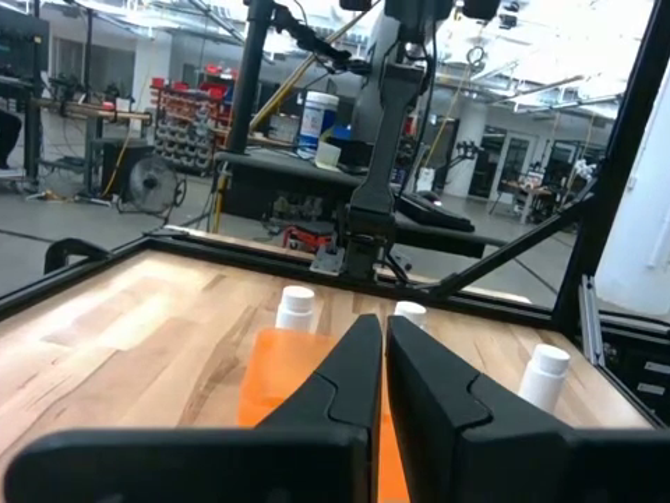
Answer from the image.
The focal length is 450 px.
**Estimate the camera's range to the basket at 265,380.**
0.37 m.

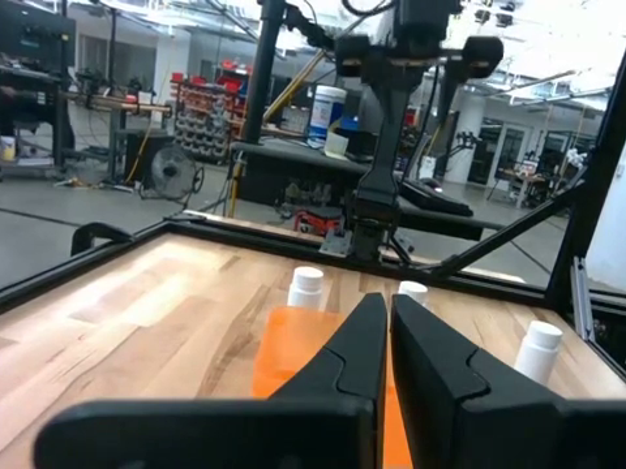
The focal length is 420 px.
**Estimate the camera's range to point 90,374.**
0.42 m.

